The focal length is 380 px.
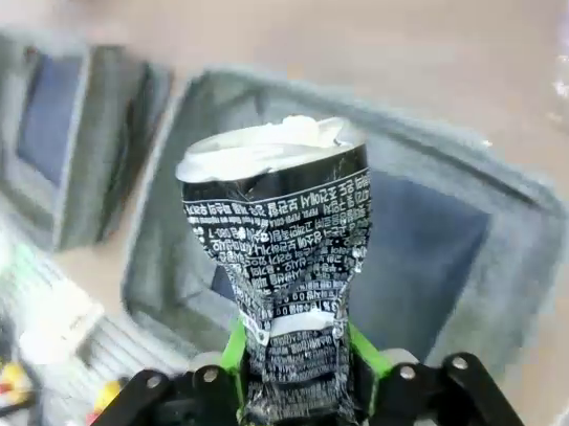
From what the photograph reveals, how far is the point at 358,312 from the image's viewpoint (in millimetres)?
299

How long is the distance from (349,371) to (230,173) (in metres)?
0.073

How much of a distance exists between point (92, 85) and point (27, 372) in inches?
28.97

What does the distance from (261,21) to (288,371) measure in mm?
325

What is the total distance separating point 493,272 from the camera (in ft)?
0.826

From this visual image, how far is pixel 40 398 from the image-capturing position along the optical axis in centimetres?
65.5

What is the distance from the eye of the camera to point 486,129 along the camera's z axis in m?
0.268

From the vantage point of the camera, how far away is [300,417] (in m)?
0.110

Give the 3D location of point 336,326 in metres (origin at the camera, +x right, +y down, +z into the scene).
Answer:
(0.016, 0.034, 0.108)

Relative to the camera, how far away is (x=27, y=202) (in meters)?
0.415

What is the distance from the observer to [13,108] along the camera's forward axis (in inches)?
17.27

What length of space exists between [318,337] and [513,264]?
206mm

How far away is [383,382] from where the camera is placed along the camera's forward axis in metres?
0.097

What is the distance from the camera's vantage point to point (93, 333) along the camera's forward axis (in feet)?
1.938

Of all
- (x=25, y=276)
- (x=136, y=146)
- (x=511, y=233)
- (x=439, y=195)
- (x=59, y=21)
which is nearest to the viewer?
(x=511, y=233)

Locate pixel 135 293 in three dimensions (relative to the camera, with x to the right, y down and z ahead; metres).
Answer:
(-0.125, 0.067, 0.296)

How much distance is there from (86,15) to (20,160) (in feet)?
0.746

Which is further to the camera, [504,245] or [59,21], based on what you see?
[59,21]

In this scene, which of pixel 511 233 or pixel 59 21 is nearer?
pixel 511 233

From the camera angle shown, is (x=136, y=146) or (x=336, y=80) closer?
(x=336, y=80)

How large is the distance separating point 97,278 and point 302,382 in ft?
1.232

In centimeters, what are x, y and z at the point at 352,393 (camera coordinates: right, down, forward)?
(2.3, 6.0, 11.5)

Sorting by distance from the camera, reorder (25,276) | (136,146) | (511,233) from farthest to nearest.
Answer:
(25,276) → (136,146) → (511,233)
